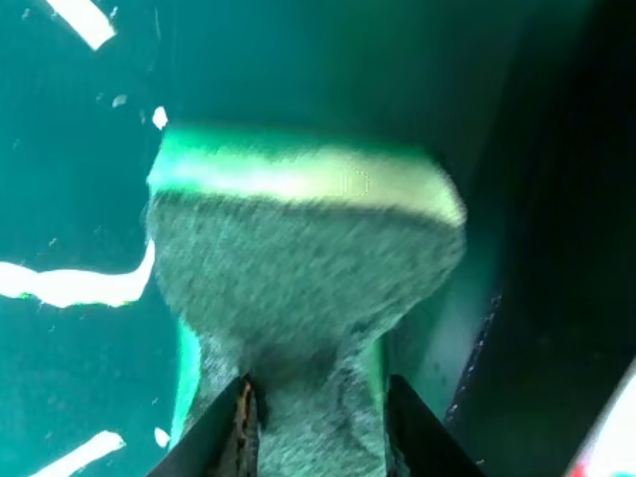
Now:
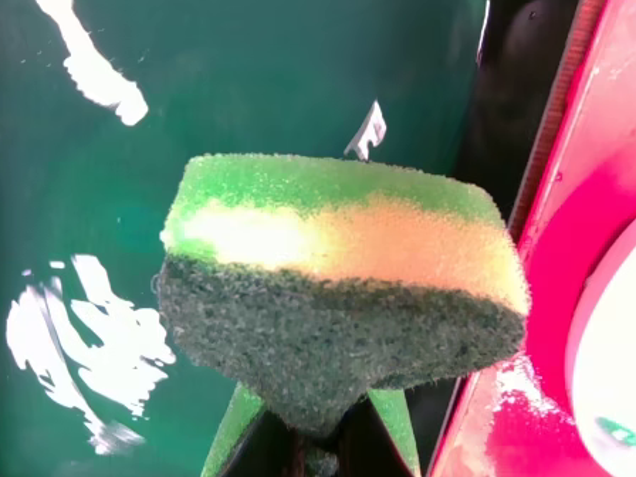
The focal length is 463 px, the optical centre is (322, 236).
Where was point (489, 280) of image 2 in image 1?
moved
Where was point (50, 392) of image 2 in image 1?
out of view
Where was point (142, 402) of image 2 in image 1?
out of view
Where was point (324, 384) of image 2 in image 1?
moved
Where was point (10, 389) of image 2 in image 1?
out of view
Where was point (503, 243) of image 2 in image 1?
moved
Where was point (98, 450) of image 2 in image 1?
out of view
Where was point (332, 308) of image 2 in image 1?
moved
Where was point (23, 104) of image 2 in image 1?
out of view
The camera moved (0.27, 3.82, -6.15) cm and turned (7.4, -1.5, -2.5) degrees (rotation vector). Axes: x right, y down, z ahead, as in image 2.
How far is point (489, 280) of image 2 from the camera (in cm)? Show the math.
Match in image 1: it moved, so can't triangulate
Depth by eye ≈ 6.4 cm
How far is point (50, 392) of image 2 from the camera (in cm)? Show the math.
Match in image 1: out of view, so can't triangulate
Depth by eye ≈ 19.2 cm
